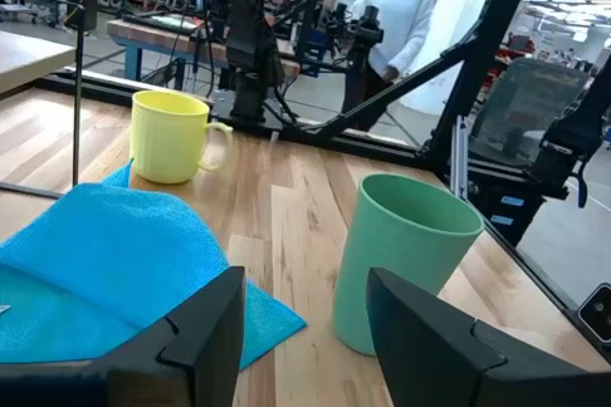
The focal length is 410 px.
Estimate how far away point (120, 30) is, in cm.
160.9
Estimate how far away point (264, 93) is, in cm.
72.0
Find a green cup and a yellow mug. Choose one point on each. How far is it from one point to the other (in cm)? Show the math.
Green cup: pixel (416, 227), depth ≈ 24.0 cm
Yellow mug: pixel (170, 126), depth ≈ 43.8 cm
Offset in the image plane ≈ 22.2 cm
Depth offset = 43.8 - 24.0 = 19.8 cm
Straight-line distance = √(offset in the image plane² + depth offset²) = √(22.2² + 19.8²) = 29.7 cm
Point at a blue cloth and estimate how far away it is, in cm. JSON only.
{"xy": [112, 258], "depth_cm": 29.3}
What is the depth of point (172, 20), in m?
1.950
